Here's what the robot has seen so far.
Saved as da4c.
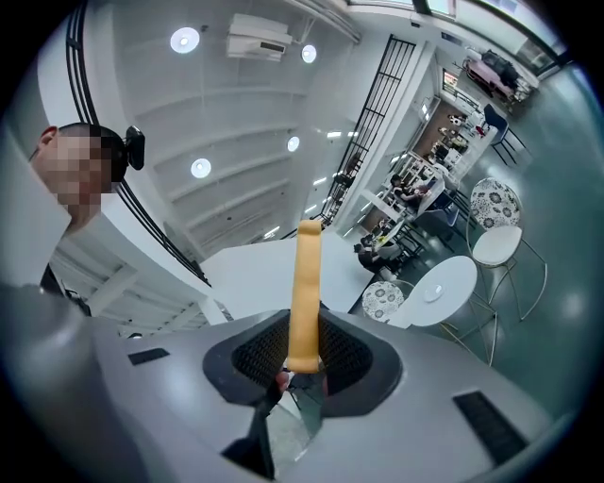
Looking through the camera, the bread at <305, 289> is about 0.3 ft away.
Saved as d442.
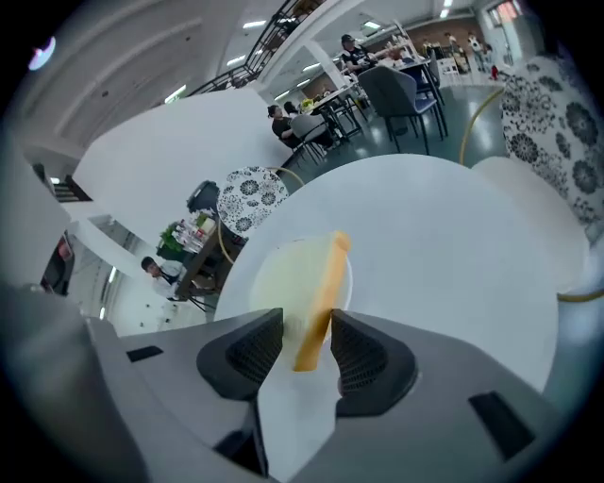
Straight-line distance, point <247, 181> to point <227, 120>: 8.8 ft.
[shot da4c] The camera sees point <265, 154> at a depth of 15.3 ft.
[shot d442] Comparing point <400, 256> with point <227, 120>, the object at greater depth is point <227, 120>.
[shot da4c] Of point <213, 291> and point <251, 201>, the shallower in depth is point <213, 291>.
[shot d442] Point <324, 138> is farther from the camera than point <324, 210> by 6.0 ft.
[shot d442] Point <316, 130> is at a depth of 5.8 ft.
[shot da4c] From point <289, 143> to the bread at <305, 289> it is 17.0 ft.
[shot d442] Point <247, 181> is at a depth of 2.3 ft.
